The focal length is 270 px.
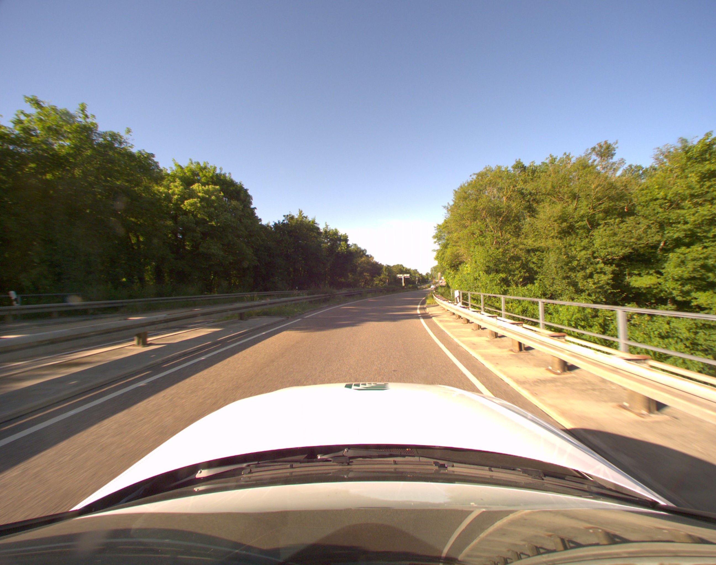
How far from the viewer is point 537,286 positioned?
14.2 m

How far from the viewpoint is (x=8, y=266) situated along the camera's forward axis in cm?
1315

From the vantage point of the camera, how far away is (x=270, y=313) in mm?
11469

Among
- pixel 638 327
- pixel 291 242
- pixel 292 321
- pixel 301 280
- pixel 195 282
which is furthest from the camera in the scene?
pixel 301 280

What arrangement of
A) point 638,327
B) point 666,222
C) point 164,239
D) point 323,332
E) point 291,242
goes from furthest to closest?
1. point 291,242
2. point 164,239
3. point 666,222
4. point 638,327
5. point 323,332

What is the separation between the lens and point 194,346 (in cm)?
590

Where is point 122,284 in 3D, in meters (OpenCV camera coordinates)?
(-14.96, 0.18, 16.68)

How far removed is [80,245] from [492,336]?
1941cm

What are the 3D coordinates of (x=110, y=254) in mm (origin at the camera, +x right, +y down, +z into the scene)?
(-14385, -1465, 15263)

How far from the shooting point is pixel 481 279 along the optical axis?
17.7m

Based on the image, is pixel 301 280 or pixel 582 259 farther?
pixel 301 280

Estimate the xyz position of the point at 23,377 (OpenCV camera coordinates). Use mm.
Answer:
(-4978, 1406, 3932)

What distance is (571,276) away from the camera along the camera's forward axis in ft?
44.8

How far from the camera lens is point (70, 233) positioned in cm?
1365

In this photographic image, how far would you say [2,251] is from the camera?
1463 cm

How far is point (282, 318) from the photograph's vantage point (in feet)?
34.7

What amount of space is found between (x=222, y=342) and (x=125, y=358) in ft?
6.44

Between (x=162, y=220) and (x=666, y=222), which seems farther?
(x=162, y=220)

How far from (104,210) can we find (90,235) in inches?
139

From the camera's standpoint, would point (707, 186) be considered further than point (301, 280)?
No

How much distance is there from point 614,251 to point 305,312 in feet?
50.2

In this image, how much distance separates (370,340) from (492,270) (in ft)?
41.2

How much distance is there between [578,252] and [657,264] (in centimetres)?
463
